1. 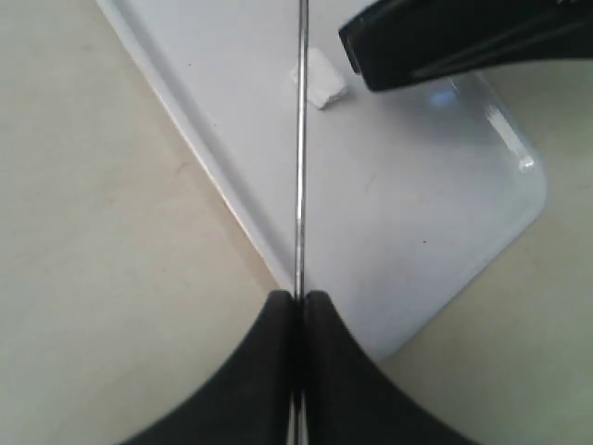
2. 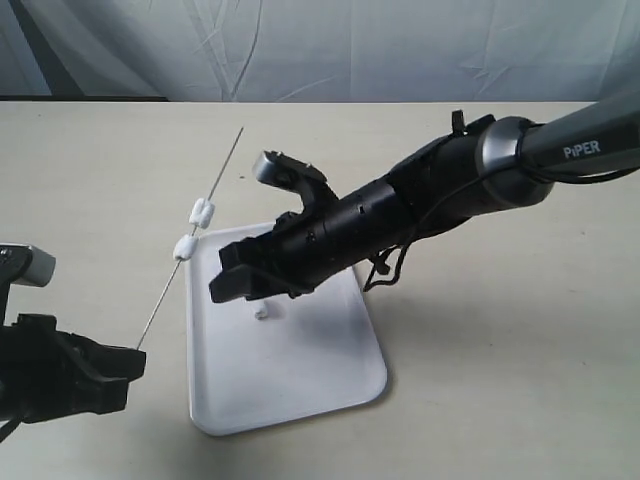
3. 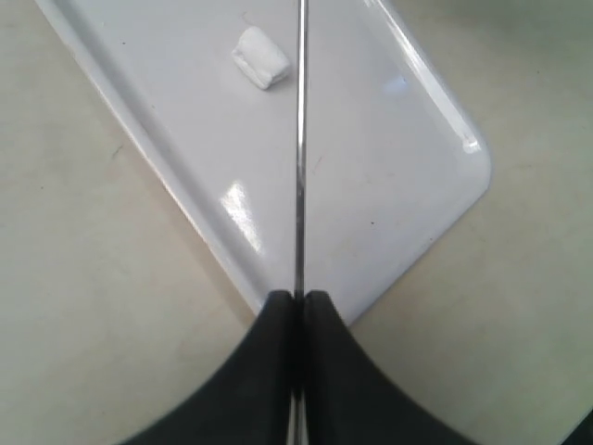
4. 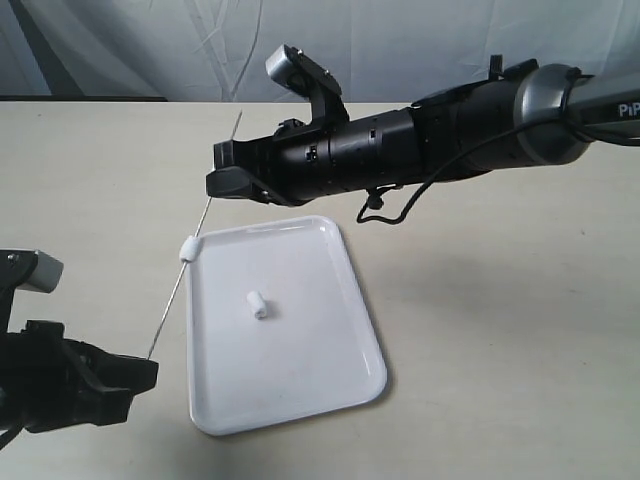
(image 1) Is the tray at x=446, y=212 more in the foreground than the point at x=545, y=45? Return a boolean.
False
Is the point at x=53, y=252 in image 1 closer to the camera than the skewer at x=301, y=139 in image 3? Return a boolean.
True
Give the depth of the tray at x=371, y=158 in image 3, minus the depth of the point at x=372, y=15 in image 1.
3.3in
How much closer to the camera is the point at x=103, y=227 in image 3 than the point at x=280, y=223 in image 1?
1.1in
